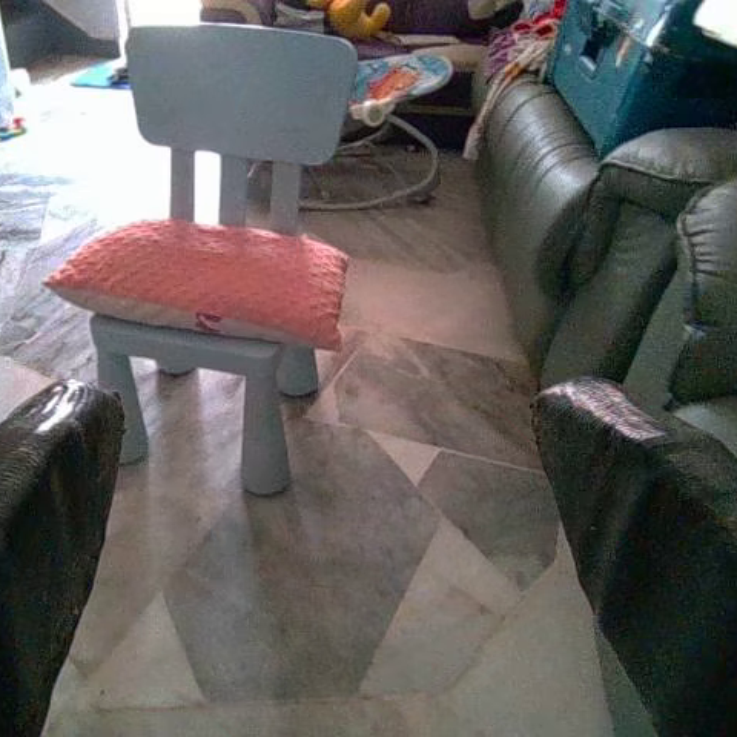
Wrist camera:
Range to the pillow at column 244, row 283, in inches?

35.0

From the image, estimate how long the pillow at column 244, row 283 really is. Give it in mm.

402

